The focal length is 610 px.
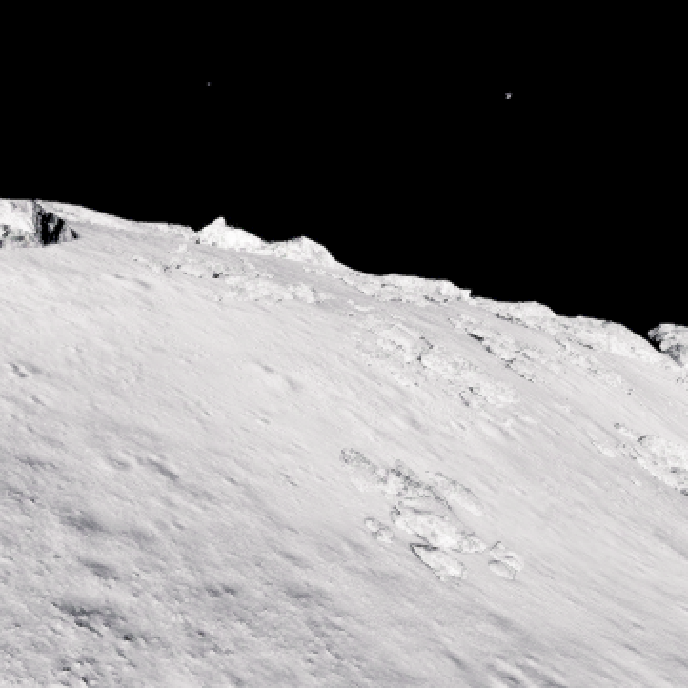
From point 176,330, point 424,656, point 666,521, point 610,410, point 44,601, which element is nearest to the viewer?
point 44,601

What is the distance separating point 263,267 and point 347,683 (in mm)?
29140

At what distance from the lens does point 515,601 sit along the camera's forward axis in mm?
14510

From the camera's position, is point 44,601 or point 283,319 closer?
point 44,601

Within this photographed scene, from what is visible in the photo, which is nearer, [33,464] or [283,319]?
[33,464]

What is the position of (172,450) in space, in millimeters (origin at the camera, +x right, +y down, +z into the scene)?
(-4260, 2640, 14620)

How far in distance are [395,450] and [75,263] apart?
15959mm

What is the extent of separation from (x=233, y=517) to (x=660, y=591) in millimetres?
13078

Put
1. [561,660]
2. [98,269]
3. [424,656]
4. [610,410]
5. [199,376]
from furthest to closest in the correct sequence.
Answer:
[610,410]
[98,269]
[199,376]
[561,660]
[424,656]

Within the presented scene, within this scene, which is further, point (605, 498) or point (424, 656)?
point (605, 498)

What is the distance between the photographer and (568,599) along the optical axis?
1570 cm

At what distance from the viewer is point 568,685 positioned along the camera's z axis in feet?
39.5

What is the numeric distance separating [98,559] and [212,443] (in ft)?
20.1

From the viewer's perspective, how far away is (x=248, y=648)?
30.7ft

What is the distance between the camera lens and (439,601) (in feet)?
43.1

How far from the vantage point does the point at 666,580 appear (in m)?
19.3

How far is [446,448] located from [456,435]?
149 cm

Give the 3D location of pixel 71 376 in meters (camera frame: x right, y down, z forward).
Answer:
(-7.59, 0.92, 16.26)

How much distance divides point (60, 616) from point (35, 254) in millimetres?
20598

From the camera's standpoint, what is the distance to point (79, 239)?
29.2m

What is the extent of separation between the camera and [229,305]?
26751mm

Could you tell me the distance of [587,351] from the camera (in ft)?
171

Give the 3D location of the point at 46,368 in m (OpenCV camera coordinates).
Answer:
(-8.24, 0.70, 16.12)
